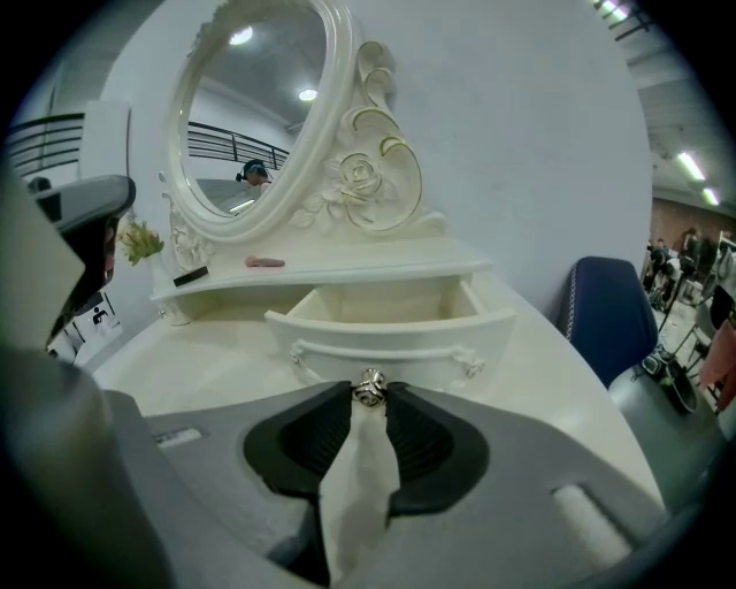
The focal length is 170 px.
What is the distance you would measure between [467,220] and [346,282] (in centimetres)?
22.4

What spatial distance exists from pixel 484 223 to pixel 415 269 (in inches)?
8.05

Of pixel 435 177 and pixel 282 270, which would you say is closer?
pixel 282 270

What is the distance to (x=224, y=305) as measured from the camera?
34.3 cm

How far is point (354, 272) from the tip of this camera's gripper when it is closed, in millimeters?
81

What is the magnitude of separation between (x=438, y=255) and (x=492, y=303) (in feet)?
0.493

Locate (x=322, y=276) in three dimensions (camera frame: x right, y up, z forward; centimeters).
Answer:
(-4.3, 1.6, 15.3)

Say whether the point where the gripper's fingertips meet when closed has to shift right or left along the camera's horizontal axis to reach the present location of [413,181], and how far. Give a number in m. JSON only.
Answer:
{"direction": "right", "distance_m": 0.066}

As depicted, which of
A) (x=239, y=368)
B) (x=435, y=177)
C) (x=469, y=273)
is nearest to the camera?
(x=469, y=273)

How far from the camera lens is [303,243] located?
0.282 metres

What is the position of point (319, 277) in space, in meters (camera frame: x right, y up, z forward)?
(-0.047, 0.015, 0.154)

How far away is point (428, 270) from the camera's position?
0.433 ft

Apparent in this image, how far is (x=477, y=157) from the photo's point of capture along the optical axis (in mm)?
194

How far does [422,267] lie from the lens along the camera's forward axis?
5.23 inches

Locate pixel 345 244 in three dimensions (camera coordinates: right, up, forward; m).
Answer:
(-0.039, 0.080, 0.270)

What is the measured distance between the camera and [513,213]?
0.724 ft

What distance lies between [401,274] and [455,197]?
19.3 centimetres

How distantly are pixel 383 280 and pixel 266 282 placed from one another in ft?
0.433

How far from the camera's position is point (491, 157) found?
0.621ft

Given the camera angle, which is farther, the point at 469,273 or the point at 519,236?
the point at 519,236

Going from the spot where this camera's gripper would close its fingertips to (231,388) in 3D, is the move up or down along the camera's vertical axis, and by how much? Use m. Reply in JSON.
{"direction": "down", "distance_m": 0.054}

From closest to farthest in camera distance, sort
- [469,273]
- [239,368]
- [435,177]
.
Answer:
1. [469,273]
2. [239,368]
3. [435,177]

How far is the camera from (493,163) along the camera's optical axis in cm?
19.3

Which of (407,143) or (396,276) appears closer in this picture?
(396,276)

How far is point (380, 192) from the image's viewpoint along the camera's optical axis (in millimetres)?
217

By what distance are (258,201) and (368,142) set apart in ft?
0.669

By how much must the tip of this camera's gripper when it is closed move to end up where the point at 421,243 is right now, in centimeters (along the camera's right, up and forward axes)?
(8.0, 12.6, 13.0)
